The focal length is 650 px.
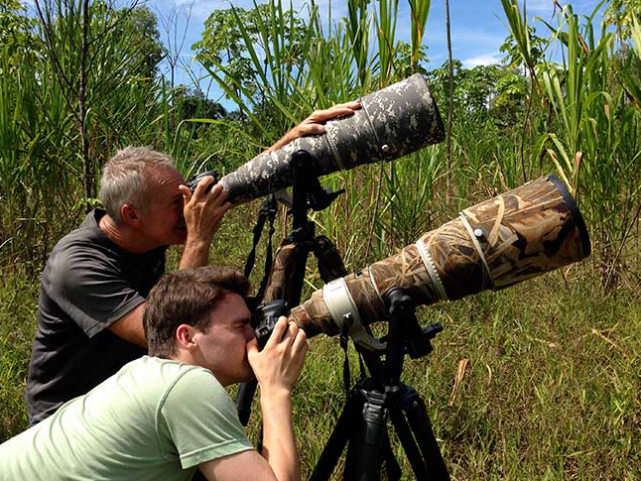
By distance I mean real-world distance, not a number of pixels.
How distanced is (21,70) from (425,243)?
3428 millimetres

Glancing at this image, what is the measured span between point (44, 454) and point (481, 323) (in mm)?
2549

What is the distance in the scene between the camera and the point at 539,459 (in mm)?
2333

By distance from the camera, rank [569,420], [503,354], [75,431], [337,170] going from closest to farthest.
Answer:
[75,431] → [337,170] → [569,420] → [503,354]

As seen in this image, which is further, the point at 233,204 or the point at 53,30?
the point at 53,30

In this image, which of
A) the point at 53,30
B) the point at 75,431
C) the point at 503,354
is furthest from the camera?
the point at 53,30

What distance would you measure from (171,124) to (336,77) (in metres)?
2.10

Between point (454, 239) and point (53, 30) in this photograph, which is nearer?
point (454, 239)

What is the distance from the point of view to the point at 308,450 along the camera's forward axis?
242 cm

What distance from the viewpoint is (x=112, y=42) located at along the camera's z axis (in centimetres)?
404

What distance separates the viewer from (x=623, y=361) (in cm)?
290

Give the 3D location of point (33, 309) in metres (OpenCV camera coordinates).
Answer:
(-1.62, 0.39, 3.63)

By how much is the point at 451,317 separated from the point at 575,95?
1348 millimetres

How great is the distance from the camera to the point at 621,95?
3520mm

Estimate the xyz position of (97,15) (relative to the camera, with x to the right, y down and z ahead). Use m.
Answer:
(-1.44, -1.45, 4.11)

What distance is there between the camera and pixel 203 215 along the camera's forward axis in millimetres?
1918

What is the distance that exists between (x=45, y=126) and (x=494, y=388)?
3045 mm

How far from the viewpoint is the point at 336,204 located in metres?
3.65

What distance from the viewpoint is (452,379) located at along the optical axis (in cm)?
289

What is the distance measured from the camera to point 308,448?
244cm

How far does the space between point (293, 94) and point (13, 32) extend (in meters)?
2.19

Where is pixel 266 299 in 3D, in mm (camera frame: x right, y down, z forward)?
(-153, 165, 1832)

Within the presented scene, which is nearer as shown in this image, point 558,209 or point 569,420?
point 558,209
